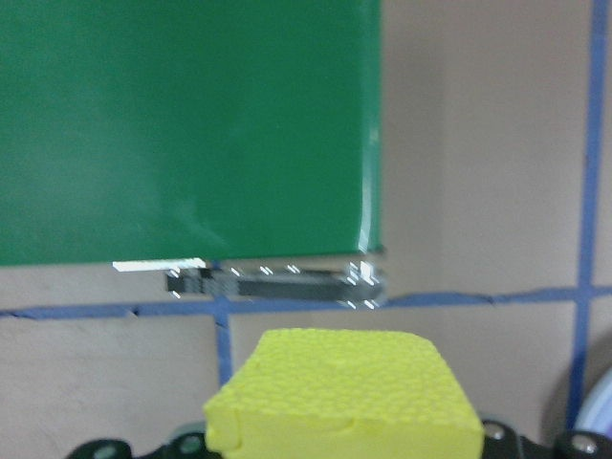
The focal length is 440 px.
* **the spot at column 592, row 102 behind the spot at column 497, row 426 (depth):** 0.161m
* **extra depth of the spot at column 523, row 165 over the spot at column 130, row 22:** 0.078m
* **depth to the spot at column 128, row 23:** 0.202m
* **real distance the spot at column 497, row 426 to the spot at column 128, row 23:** 0.214m
